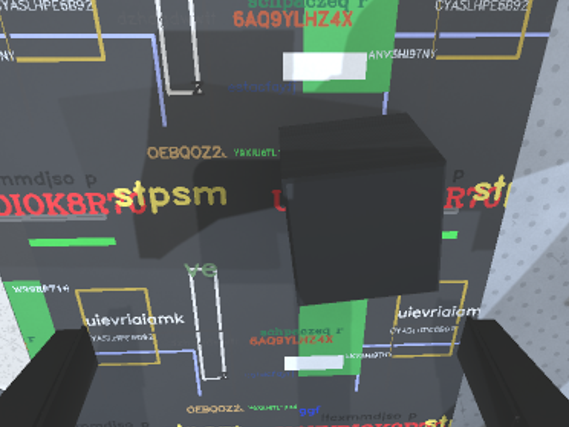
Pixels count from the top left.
How far back from the lens is the cube located at <363, 208> in inches? Answer: 4.2 inches
How far back from the lens is the book located at <172, 143> in inches? Answer: 5.3 inches
How far back from the lens is the surface at <377, 311> in inches? Answer: 6.6 inches
